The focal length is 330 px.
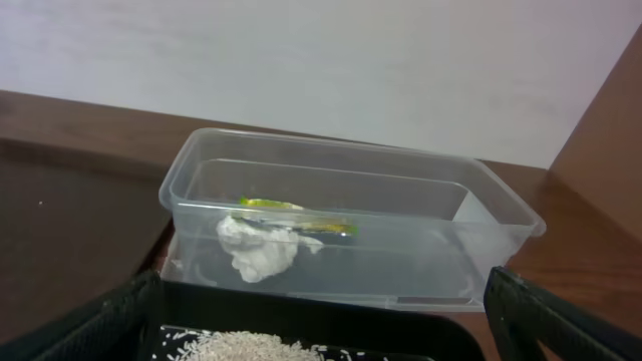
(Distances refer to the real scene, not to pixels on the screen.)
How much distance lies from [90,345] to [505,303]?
0.096 metres

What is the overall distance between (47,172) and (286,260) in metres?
0.323

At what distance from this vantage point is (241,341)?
0.246 meters

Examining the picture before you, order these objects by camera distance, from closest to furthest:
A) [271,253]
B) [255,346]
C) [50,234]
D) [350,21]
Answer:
[255,346], [271,253], [50,234], [350,21]

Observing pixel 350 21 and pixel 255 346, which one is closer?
pixel 255 346

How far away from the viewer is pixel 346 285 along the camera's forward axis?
296 millimetres

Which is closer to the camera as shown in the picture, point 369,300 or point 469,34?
point 369,300

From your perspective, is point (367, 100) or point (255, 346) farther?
point (367, 100)

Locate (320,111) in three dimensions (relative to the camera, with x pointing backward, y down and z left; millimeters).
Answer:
(-599, -124, -4)

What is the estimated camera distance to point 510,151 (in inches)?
25.65

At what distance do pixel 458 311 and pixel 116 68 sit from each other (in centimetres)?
62.0

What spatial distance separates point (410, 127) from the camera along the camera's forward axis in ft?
2.031

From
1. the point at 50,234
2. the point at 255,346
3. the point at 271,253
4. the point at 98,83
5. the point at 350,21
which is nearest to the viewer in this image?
the point at 255,346

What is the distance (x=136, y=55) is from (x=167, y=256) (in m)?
0.396

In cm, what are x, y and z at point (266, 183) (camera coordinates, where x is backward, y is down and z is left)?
(-36.3, 0.4, 5.8)

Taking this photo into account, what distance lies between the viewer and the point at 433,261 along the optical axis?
0.938 feet

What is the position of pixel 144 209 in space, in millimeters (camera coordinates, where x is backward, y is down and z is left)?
(-360, 33, 192)

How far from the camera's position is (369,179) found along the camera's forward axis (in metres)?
0.374

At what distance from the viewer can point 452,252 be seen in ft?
0.922

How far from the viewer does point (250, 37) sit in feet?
1.745

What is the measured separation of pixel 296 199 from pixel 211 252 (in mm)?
128

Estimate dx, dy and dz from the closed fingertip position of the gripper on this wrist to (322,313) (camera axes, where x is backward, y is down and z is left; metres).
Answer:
(-0.155, 0.068, -0.004)

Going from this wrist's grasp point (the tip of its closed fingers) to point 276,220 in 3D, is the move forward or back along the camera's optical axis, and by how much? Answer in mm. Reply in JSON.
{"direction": "forward", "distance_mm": 158}

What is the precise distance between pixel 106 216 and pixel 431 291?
13.32 inches

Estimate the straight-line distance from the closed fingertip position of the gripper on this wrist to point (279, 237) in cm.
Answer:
17.4

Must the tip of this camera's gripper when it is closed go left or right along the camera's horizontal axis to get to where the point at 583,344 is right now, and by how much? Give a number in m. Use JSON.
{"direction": "right", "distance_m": 0.048}

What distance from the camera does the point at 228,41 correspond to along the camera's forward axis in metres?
0.534
